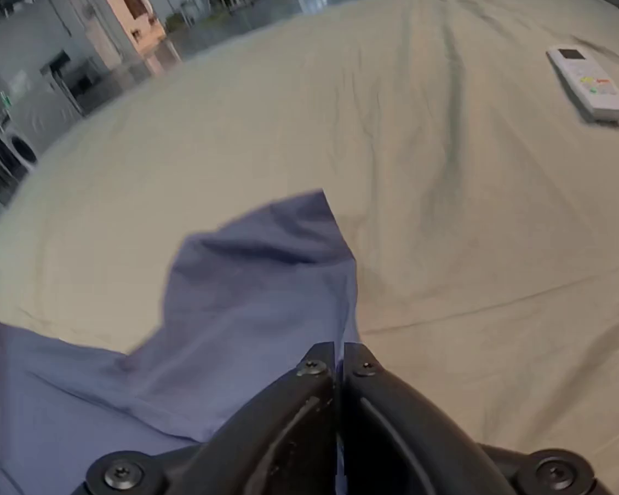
Looking at this photo, what's the depth of the spot at pixel (407, 205)? A rough figure will do.
8 inches

Taking depth into account, what's the distance between the spot at pixel (249, 143) and the spot at pixel (407, 205)? A rough figure will do.
8 inches

Could you check if the spot at pixel (95, 63) is closer to the camera than 510 inches? Yes or no?
Yes

How far from the camera would you say the spot at pixel (427, 68) is? A rough figure will do.
11 inches

How far apart, point to point, are the spot at pixel (427, 68) and the spot at pixel (373, 337)? A rough figure will do.
12 inches

